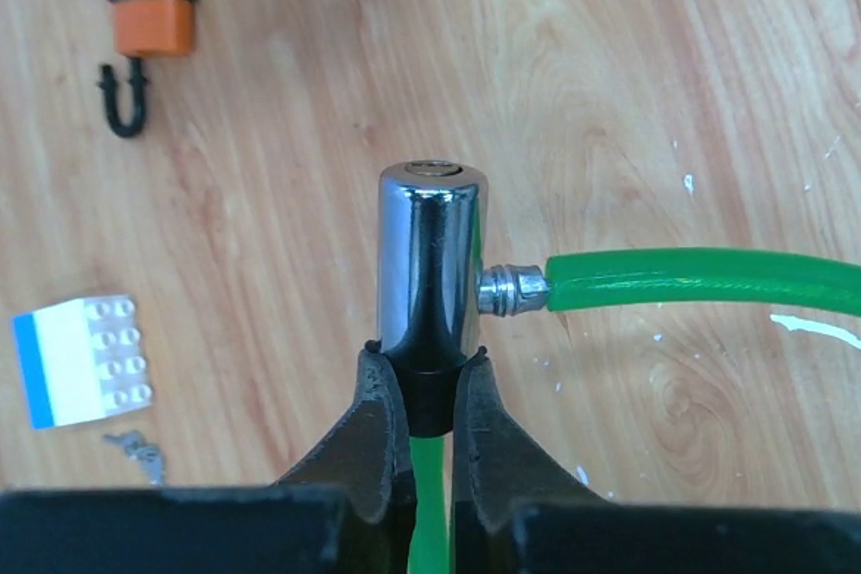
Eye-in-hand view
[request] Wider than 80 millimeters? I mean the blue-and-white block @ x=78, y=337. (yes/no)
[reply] No
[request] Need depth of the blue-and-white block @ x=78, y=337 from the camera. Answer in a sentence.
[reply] The blue-and-white block @ x=78, y=337 is at a depth of 0.332 meters.
